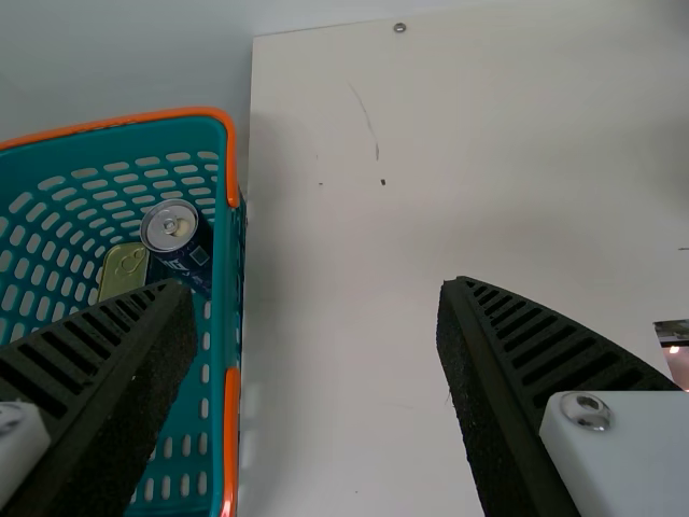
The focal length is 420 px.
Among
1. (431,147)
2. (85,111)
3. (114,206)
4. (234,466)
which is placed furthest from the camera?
(85,111)

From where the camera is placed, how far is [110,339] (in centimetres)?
9.1

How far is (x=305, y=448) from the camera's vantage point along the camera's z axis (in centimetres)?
30.0

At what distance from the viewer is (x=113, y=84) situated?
53.2 cm

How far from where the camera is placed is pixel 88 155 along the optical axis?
0.420 metres

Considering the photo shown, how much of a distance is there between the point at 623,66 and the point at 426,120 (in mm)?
209

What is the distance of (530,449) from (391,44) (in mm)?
474

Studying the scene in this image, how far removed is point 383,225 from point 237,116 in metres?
0.336

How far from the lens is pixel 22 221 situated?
424 mm

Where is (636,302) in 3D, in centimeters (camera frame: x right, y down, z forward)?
(22.6, 3.9, 32.1)

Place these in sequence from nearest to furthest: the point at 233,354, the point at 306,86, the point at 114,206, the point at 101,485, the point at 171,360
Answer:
the point at 101,485 < the point at 171,360 < the point at 233,354 < the point at 306,86 < the point at 114,206

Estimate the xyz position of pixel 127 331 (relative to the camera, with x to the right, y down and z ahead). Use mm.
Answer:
(-49, 18, 94)

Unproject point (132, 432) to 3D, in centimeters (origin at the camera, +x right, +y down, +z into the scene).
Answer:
(-4.2, 3.5, 8.2)

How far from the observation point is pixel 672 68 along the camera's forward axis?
1.354 feet

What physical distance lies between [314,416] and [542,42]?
436mm

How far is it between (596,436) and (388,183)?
13.26 inches

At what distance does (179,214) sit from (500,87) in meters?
0.337

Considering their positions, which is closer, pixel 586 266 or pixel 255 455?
pixel 255 455

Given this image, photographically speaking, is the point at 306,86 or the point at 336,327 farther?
the point at 306,86

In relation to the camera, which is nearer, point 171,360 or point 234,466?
point 171,360

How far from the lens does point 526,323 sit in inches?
3.75

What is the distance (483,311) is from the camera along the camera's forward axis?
4.01 inches

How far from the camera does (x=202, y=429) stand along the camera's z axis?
0.448 metres
